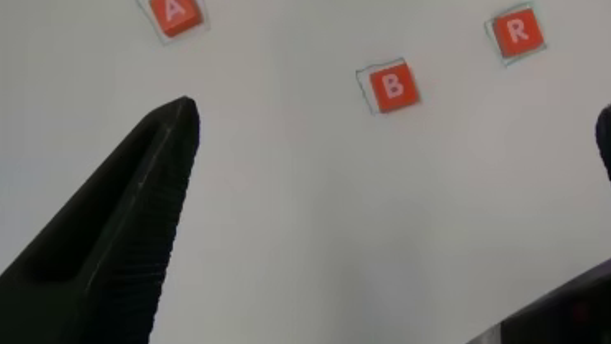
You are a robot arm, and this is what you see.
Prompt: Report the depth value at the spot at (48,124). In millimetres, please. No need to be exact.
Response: 435 mm

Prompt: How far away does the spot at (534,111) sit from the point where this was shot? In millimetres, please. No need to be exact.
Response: 395 mm

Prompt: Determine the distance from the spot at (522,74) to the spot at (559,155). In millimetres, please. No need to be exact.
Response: 68 mm

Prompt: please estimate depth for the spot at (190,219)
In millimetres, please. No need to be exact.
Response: 418 mm

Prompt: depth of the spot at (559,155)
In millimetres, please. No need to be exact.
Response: 392 mm

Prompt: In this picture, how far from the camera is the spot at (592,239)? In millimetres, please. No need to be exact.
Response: 386 mm

